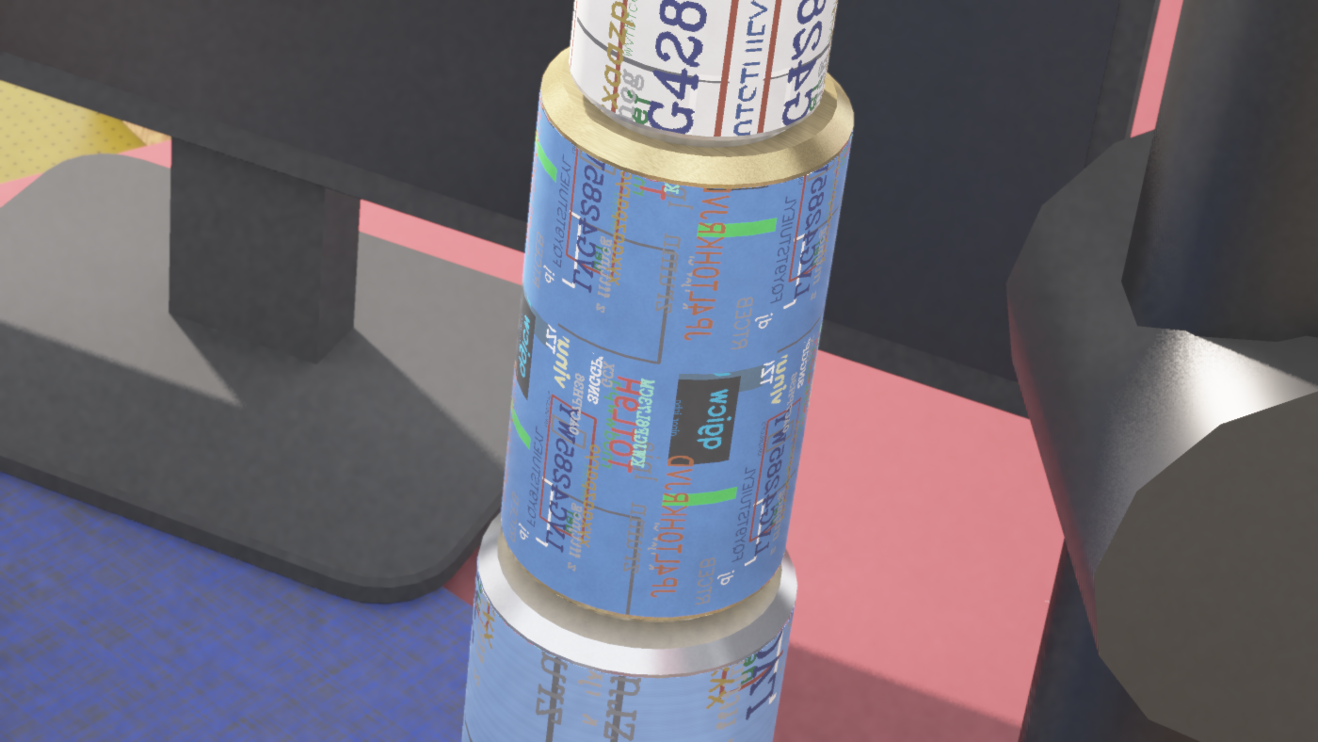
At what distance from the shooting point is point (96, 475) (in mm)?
930

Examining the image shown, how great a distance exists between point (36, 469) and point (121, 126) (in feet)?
6.499

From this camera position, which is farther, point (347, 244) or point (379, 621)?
point (347, 244)

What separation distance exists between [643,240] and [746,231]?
0.021 meters

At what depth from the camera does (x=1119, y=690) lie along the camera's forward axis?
0.699 m

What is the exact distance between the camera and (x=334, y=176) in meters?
0.934

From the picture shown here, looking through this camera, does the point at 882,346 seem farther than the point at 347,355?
No

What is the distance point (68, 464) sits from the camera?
93.3 centimetres

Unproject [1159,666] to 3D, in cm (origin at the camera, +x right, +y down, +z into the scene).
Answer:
(10.7, 6.3, 65.6)

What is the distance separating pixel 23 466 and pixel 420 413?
0.410ft

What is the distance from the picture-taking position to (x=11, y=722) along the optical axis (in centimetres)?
85.2

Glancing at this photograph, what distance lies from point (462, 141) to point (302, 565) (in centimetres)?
13.4

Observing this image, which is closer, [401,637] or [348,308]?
[401,637]

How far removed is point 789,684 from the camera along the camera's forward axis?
90.1 centimetres

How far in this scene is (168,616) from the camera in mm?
895

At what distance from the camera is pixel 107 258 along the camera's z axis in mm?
1026

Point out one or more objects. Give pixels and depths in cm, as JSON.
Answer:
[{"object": "can", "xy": [666, 355], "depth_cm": 64.1}]

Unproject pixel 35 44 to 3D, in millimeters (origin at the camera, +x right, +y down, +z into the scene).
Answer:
(-194, -102, 956)
